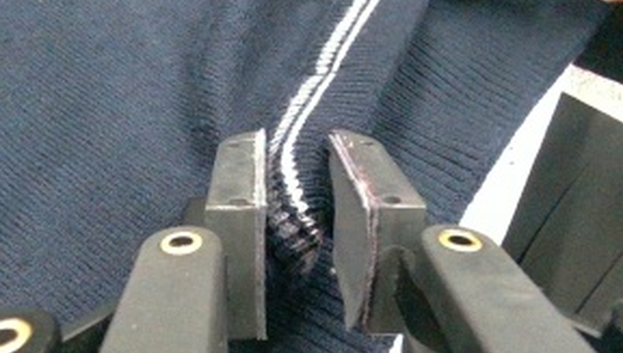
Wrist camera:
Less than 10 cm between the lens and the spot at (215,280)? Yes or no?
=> Yes.
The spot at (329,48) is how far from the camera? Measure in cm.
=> The depth is 14.8 cm.
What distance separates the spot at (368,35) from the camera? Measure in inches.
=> It's roughly 6.2 in from the lens.
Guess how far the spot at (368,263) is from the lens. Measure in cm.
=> Approximately 8.7 cm.
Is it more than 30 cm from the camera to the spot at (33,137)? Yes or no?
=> No.
